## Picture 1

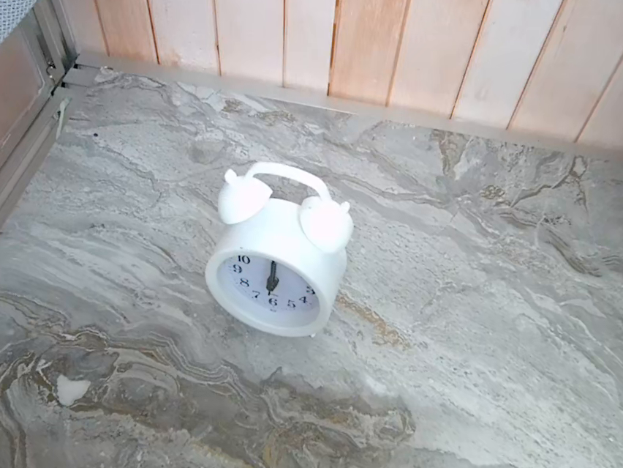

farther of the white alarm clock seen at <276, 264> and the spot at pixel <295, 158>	spot at pixel <295, 158>
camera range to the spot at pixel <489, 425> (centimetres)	31.9
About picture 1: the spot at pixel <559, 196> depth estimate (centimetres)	44.6
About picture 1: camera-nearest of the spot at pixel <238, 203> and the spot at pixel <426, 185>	spot at pixel <238, 203>
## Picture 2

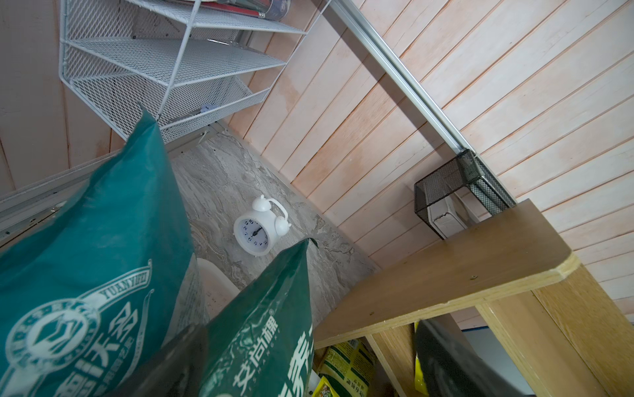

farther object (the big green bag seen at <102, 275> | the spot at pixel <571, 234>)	spot at pixel <571, 234>
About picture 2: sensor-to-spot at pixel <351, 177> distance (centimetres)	60.9
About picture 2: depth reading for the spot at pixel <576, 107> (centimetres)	42.4
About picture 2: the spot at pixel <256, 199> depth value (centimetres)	41.5
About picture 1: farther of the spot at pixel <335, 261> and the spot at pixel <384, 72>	spot at pixel <384, 72>
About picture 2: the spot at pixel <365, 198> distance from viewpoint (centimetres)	62.8
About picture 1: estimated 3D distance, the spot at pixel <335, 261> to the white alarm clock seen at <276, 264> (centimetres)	3.7
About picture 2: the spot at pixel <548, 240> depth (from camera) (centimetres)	22.8
